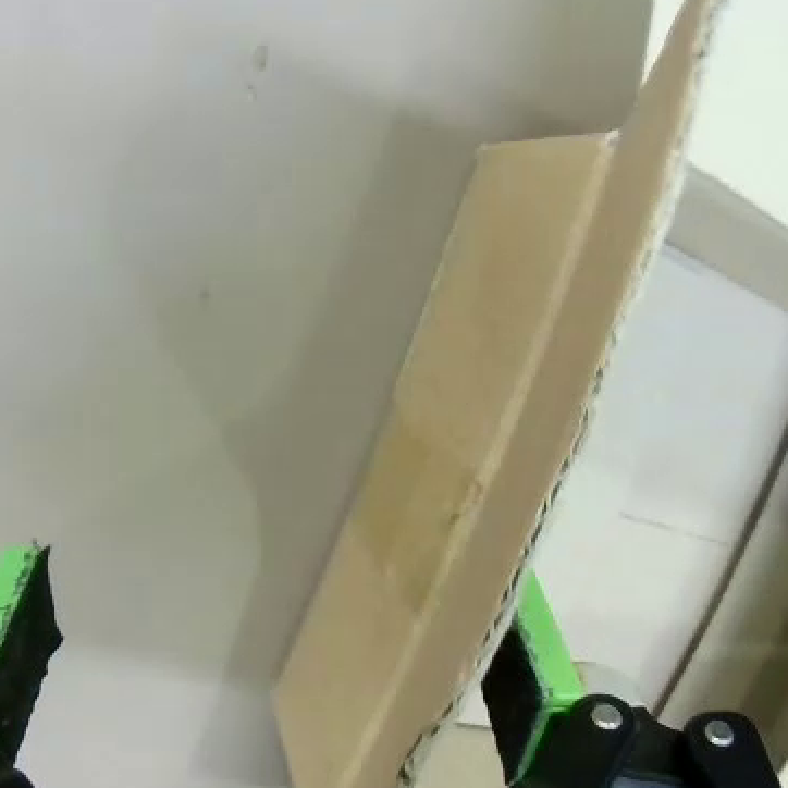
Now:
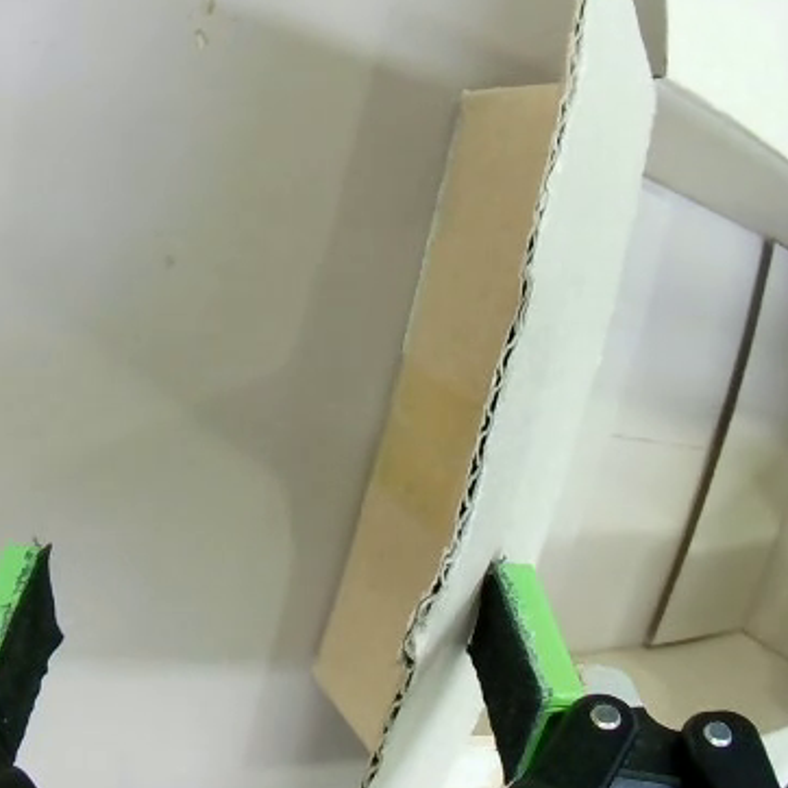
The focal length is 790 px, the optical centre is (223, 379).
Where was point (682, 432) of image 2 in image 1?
[703, 523]
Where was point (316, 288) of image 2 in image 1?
[313, 323]
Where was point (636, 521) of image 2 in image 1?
[641, 608]
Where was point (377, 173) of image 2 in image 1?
[387, 218]
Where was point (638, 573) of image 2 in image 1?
[639, 662]
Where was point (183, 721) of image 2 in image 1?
[140, 719]
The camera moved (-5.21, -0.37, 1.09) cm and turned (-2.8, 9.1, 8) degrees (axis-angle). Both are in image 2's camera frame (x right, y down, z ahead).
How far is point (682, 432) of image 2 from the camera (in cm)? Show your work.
Same point in image 1: (703, 523)
Lens distortion: too large to triangulate
Estimated depth ≈ 36.8 cm
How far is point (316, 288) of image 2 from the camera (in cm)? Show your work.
Same point in image 1: (313, 323)
Lens distortion: small
Corrected for the turn = (313, 323) rotated by (2.8, -9.1, -8) degrees = (176, 281)
Disparity in x = 176 - 316 = -140 px
Pixels from centre = 176 - 223 = -47 px
Depth = (focal length · move right - pixels from centre · move ahead) / disparity = (790 · (-5.21) - (-47) · 1.09) / (-140) = (-4115.9 - (-51.23)) / (-140) = -4064.67 / (-140) = 29.0 cm
